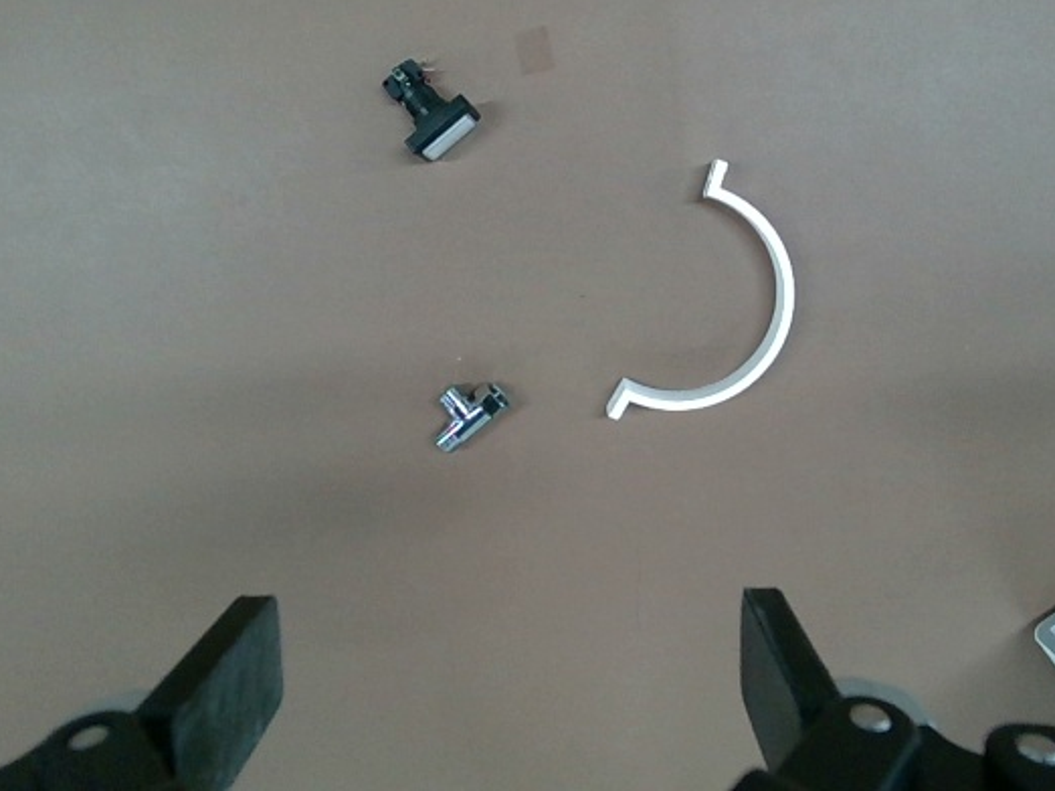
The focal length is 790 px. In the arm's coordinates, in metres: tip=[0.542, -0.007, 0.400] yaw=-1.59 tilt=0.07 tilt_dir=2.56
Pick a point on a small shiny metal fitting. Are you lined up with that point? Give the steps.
Small shiny metal fitting: pixel (465, 415)
Spot straight below the gripper: (570, 318)
Error right in the picture ≈ -0.077 m
Error up in the picture ≈ -0.068 m
Picture right, in the arm's axes = (cos(yaw), sin(yaw)) = (cos(-1.59), sin(-1.59)) = (-0.019, -1.000)
Picture up, in the arm's axes = (-sin(yaw), cos(yaw)) = (1.000, -0.019)
Move = error right × picture right + error up × picture up = -0.077 × (-0.019, -1.000) + (-0.068) × (1.000, -0.019) = (-0.067, 0.078) m
Goal = tip + move = (0.542, -0.007) + (-0.067, 0.078) = (0.475, 0.071) m
Length of the move = √((-0.067)² + 0.078²) = 0.103 m
Lined up (within 0.02 m)? 0.103 ≥ 0.02, so no
